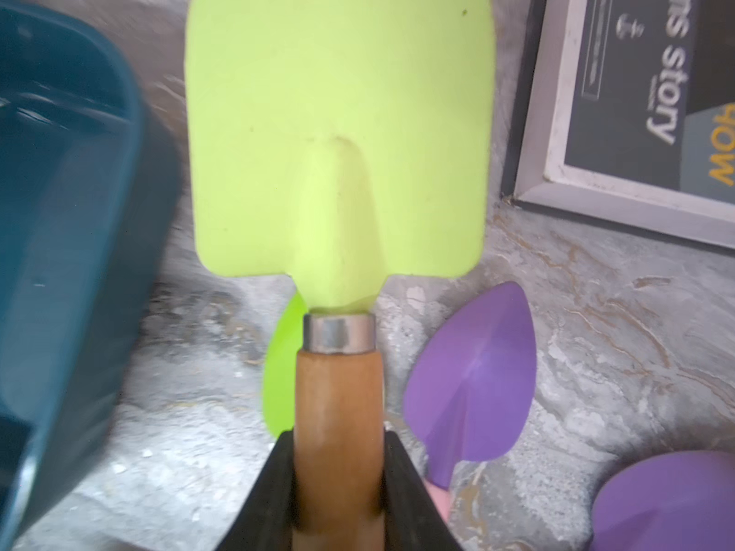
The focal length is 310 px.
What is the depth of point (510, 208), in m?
0.200
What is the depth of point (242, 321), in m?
0.195
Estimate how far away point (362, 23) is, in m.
0.072
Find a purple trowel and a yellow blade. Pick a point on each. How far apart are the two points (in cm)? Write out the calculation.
Purple trowel: at (470, 391), depth: about 18.4 cm
Yellow blade: at (341, 96), depth: about 7.5 cm
Difference in the image plane: about 13.2 cm
Depth difference = 18.4 - 7.5 = 10.9 cm
Straight-line distance = sqrt(difference in the image plane^2 + depth difference^2) = sqrt(13.2^2 + 10.9^2) = 17.1 cm
